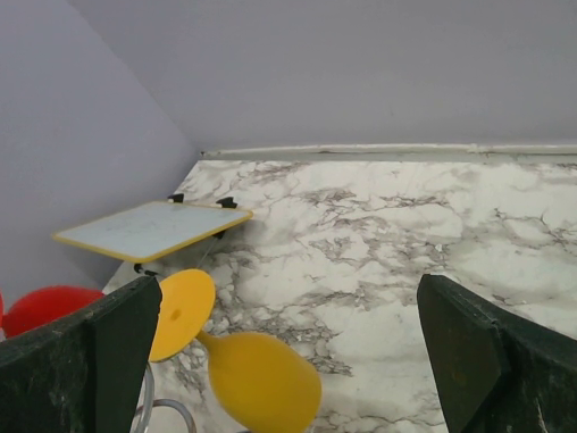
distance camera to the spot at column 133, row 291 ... 0.128 m
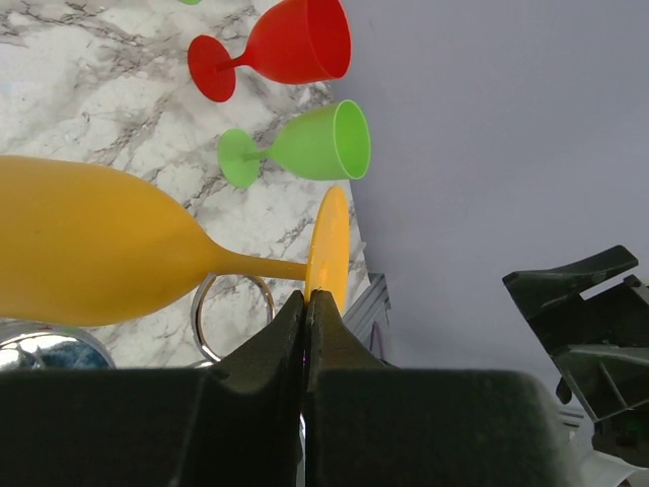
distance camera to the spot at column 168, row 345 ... 0.420 m
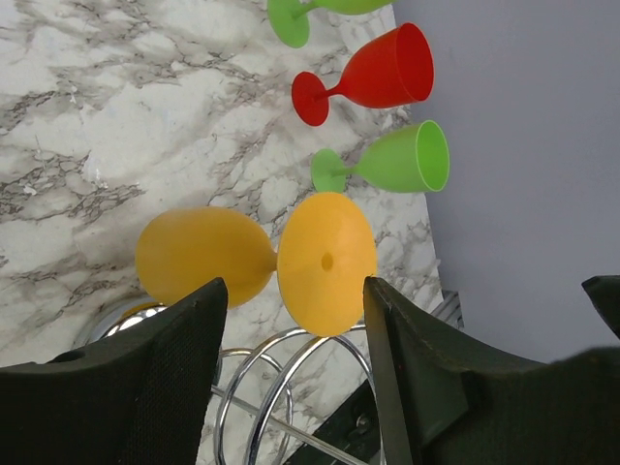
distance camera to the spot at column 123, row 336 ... 0.087 m
